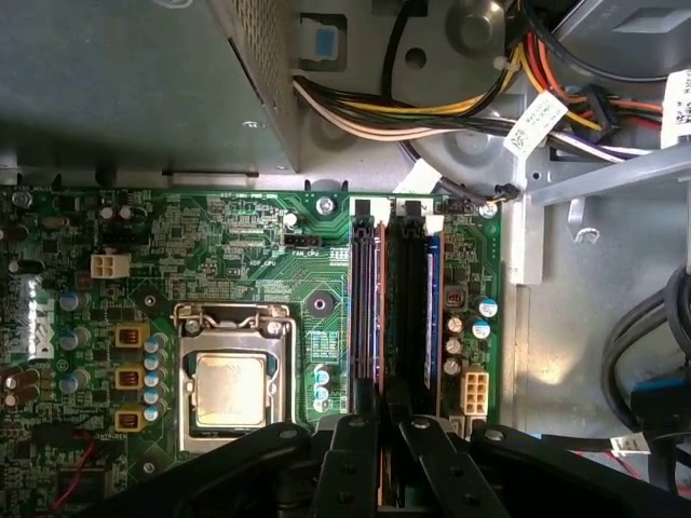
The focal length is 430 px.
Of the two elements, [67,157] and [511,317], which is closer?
[67,157]

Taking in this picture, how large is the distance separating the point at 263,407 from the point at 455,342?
8.7cm

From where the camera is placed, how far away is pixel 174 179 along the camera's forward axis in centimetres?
19.0

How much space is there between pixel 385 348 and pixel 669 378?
0.474 feet

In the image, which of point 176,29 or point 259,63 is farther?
point 259,63

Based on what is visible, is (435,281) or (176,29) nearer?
(176,29)

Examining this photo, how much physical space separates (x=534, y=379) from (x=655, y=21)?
153 millimetres

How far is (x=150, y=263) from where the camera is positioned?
7.35 inches

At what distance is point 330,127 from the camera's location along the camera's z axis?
0.20 meters

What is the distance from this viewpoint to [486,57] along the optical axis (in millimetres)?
199

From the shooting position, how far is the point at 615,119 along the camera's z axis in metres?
0.17

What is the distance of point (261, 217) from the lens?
0.615ft

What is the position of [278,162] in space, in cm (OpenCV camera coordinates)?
(-2.7, -4.0, 16.9)

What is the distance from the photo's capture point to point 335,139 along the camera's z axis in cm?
19.7

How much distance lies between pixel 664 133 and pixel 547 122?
70mm

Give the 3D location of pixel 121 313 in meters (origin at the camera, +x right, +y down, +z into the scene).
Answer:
(-0.099, 0.022, 0.186)

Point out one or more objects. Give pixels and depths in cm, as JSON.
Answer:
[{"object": "ram", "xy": [402, 312], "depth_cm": 16.6}, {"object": "processor", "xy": [229, 386], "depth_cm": 18.4}]

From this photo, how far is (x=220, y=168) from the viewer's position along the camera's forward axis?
183 mm
